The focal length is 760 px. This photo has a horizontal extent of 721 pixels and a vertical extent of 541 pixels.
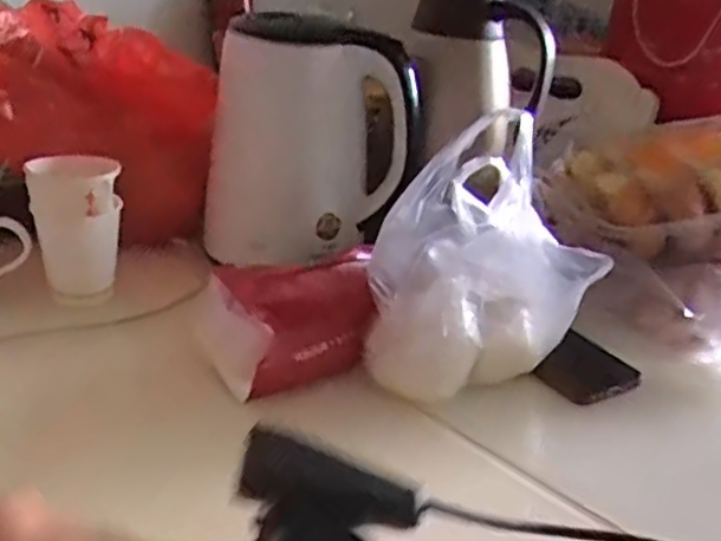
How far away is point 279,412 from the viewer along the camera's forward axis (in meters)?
0.554

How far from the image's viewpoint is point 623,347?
68.3 centimetres

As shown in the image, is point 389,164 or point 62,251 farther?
point 389,164

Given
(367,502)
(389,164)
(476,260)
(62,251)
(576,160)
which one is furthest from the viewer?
(576,160)

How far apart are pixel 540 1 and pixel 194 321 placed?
43.7 centimetres

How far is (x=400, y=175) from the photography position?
72.2 centimetres

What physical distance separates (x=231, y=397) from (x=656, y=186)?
20.42 inches

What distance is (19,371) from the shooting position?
0.660m

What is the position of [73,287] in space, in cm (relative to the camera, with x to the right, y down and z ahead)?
(-24.8, 1.5, 66.2)

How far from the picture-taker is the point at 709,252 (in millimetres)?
758

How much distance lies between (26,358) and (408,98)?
1.343ft

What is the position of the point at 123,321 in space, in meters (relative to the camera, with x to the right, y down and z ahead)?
(-0.210, 0.045, 0.676)

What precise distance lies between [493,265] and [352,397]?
0.449 ft

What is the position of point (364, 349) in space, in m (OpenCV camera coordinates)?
(0.003, 0.060, 0.583)

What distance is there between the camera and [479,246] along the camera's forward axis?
51.0 cm

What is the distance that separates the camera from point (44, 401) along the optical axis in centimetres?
66.9

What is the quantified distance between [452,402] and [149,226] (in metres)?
0.407

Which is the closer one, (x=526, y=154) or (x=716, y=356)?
(x=526, y=154)

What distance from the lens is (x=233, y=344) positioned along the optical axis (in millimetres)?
547

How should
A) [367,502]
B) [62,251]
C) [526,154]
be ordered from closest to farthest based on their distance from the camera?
[367,502] < [526,154] < [62,251]

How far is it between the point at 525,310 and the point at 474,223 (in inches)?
4.07

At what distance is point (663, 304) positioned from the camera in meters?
0.682
